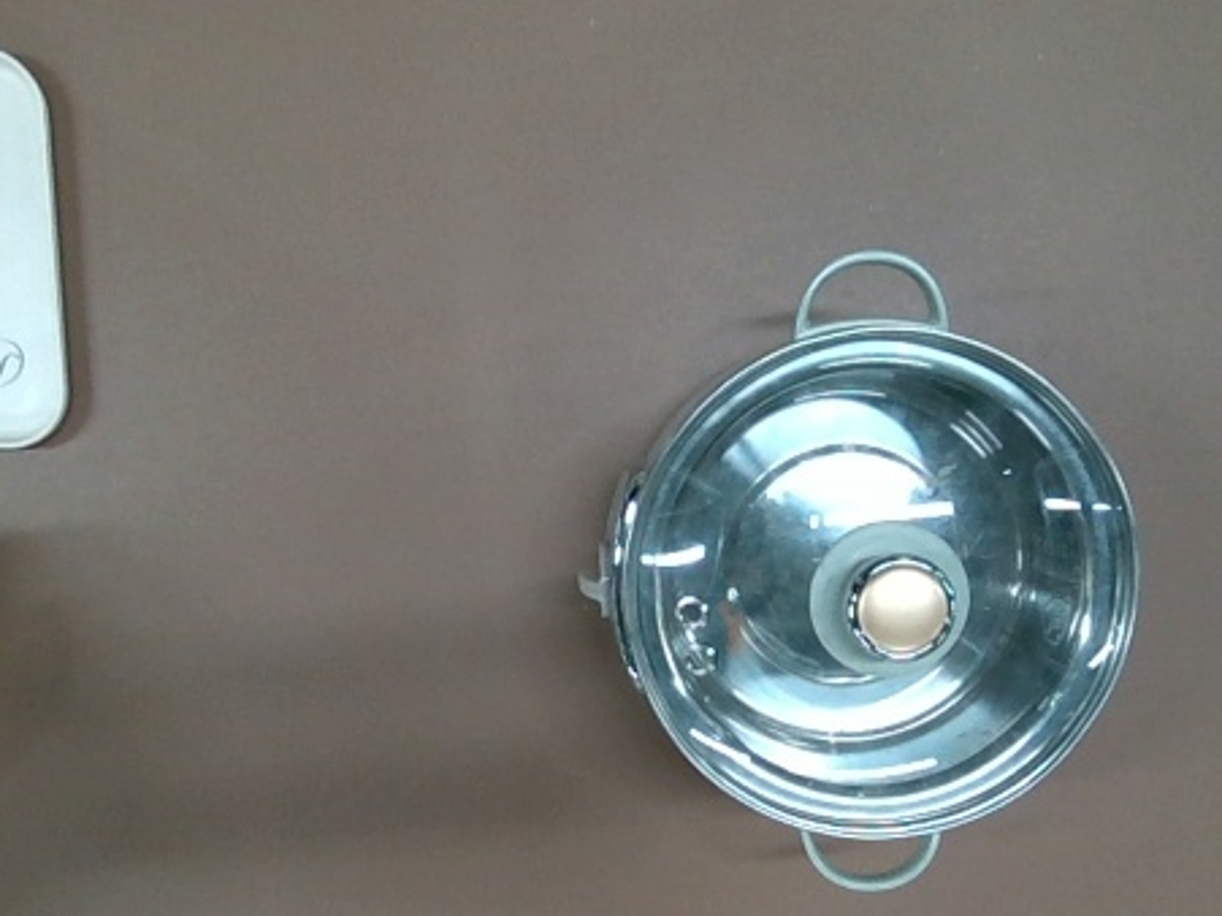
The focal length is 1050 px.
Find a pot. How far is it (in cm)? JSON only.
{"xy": [879, 605], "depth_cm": 43.8}
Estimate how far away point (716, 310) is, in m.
0.601
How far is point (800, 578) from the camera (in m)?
0.579
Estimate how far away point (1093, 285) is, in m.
0.596
